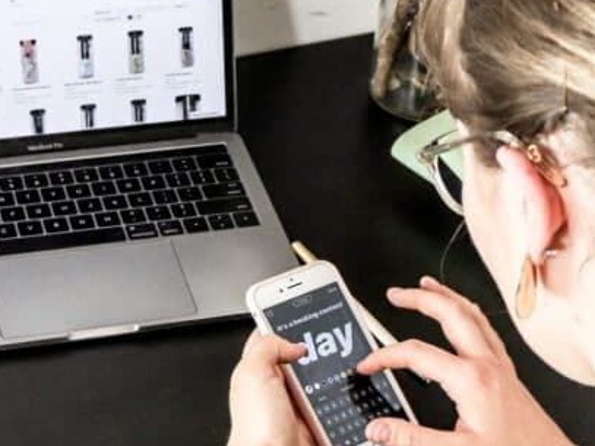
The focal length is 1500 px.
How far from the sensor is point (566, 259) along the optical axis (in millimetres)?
870

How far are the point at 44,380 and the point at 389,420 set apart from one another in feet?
0.89

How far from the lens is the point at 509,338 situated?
1.23 m

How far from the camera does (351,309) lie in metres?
1.18

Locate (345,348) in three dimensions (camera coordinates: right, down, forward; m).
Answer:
(0.04, 0.10, 1.15)

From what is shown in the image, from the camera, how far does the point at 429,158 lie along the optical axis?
3.23ft

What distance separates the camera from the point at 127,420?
112 cm

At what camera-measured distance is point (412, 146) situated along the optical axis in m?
1.39

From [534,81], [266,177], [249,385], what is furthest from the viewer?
[266,177]

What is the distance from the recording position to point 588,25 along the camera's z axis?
2.56 feet

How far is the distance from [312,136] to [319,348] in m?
0.33

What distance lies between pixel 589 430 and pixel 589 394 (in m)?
0.04

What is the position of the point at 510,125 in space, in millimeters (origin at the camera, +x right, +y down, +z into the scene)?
(121, -56, 845)

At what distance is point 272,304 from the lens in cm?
117

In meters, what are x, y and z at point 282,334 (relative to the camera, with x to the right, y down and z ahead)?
(-0.01, 0.09, 1.16)

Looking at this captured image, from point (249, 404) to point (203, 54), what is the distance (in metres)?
0.39

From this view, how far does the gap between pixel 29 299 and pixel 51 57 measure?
23cm

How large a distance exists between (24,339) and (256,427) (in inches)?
8.4

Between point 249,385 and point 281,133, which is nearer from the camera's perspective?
point 249,385

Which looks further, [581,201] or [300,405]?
[300,405]

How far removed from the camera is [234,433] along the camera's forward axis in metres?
1.08

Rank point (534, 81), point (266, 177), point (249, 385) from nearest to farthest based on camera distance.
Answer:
point (534, 81) → point (249, 385) → point (266, 177)
